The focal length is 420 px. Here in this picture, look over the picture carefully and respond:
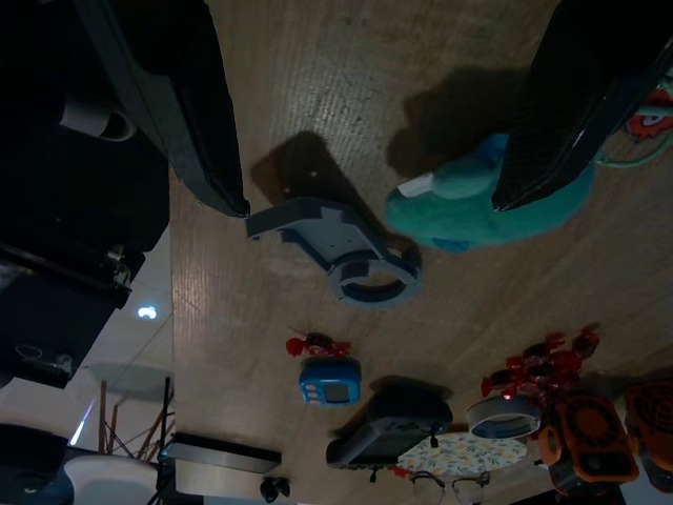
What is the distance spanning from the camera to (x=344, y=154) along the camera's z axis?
0.741ft

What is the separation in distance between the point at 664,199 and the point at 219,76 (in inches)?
10.59

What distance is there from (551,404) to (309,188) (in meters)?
0.384

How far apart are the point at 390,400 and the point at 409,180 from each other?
0.958ft

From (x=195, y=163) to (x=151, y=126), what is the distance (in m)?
0.010

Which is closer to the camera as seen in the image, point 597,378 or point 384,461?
point 597,378

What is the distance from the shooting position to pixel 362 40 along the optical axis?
0.588 feet

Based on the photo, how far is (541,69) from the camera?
0.281 ft

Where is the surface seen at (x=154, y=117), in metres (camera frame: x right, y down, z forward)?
(-0.031, -0.025, 0.070)

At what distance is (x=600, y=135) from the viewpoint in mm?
73

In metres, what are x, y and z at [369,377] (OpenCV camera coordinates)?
(0.038, 0.123, 0.442)

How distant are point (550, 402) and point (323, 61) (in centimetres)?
43.2

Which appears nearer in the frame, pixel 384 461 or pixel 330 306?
pixel 330 306

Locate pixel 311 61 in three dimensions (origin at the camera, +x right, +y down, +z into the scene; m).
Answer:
(-0.010, -0.091, 0.188)

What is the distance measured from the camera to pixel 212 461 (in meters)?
0.641

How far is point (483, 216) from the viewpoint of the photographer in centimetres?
21.0

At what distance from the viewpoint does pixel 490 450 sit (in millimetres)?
549

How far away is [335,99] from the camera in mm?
202

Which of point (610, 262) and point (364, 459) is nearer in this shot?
point (610, 262)

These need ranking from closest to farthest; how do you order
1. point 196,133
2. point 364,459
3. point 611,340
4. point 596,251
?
point 196,133, point 596,251, point 611,340, point 364,459

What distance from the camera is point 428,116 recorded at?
0.205 metres

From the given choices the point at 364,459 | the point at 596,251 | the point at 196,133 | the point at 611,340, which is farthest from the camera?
the point at 364,459
